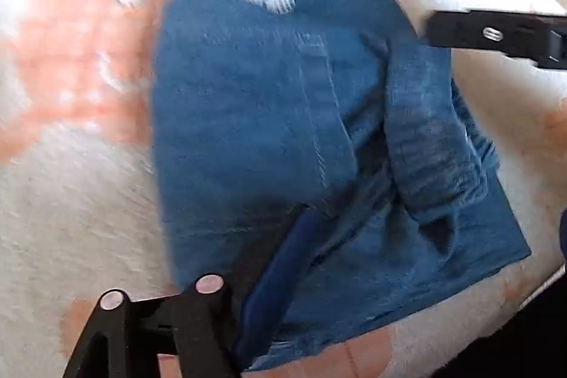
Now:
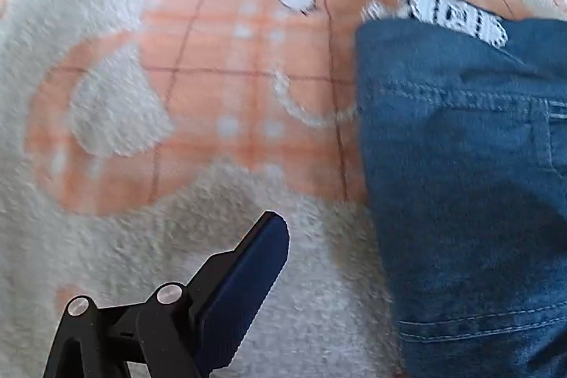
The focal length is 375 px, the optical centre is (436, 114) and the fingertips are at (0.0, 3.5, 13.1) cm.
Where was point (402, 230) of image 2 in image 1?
[174, 160]
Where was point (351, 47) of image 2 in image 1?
[157, 25]
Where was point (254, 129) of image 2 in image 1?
[82, 98]
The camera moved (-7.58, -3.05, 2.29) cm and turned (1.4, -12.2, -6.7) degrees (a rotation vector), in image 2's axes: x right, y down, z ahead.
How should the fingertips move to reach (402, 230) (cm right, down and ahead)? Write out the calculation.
Match in image 1: (174, 160)
Lens distortion: too large to triangulate
Depth ≈ 12.2 cm
Right of the camera ≈ -1.2 cm
Down from the camera ≈ 3.9 cm
From the fingertips = (right, down, depth) - fingertips = (-1.2, 3.9, 12.2) - (0.0, 3.5, 13.1) = (-1.2, 0.4, -0.9) cm
If I closed now, would that point be between the fingertips? yes
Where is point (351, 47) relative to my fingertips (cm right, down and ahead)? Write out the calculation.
Match in image 1: (157, 25)
Lens distortion: too large to triangulate
Depth ≈ 19.5 cm
Right of the camera ≈ -4.6 cm
Down from the camera ≈ -3.6 cm
From the fingertips = (right, down, depth) - fingertips = (-4.6, -3.6, 19.5) - (0.0, 3.5, 13.1) = (-4.6, -7.1, 6.4) cm
If I closed now, would that point be between the fingertips? no
